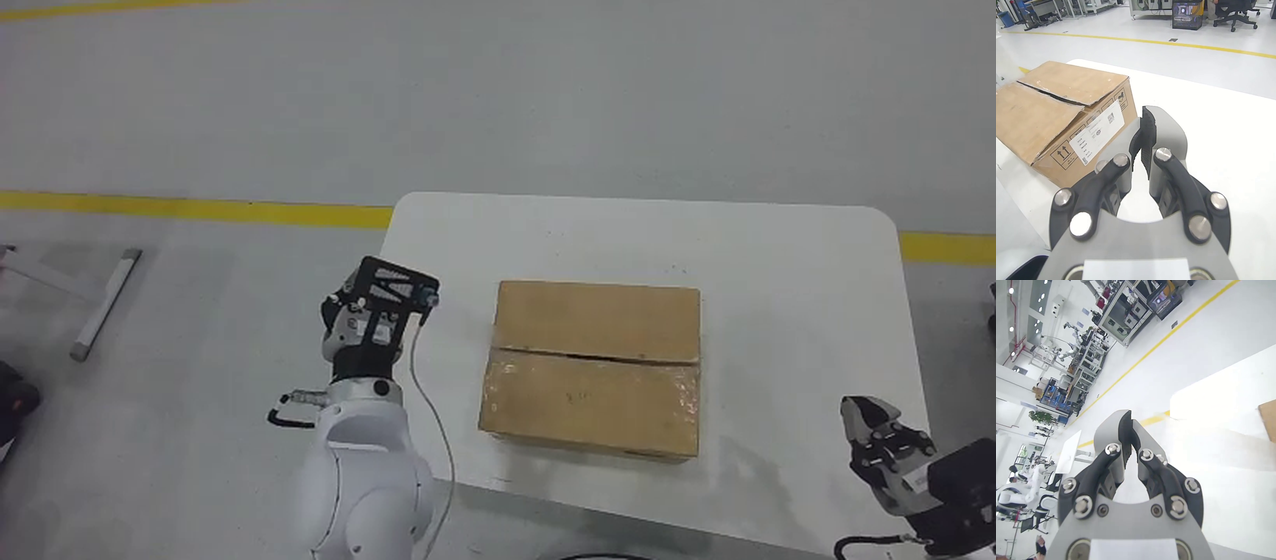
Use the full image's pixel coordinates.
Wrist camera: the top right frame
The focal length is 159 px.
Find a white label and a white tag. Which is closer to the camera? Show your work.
White label: at (1097, 132), depth ~ 31.3 cm
White tag: at (1136, 271), depth ~ 4.7 cm
Compare the depths: 4.7 < 31.3
Closer to the camera: white tag
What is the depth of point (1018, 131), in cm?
26.2
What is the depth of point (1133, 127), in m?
0.119
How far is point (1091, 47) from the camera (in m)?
2.680
